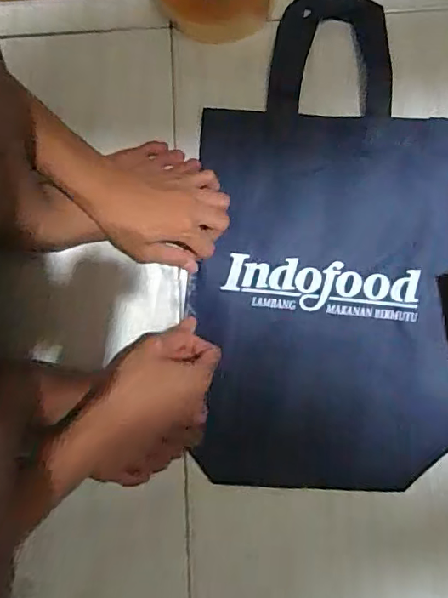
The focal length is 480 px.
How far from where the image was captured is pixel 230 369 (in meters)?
0.55

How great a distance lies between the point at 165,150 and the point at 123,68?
0.387ft

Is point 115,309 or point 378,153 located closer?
point 378,153

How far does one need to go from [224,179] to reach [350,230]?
15.5 centimetres

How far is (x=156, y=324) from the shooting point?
55.6cm

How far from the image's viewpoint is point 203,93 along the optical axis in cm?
52.3

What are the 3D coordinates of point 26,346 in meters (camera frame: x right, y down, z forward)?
(-0.196, 0.033, 0.560)

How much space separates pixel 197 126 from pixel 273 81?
104 millimetres

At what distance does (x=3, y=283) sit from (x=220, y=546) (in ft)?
1.14

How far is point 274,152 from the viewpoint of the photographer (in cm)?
52.4

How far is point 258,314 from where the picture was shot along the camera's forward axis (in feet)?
1.78

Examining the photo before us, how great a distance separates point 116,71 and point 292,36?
0.22 meters

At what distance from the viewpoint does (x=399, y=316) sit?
523 millimetres

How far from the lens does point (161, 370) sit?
48.8 centimetres

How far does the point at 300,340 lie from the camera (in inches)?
21.26

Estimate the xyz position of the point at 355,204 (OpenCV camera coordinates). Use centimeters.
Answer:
(15.3, -11.3, 51.9)

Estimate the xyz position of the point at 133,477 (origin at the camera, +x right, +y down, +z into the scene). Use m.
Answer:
(-0.080, 0.158, 0.553)

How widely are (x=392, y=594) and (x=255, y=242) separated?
37.9 centimetres

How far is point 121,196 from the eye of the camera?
18.11 inches
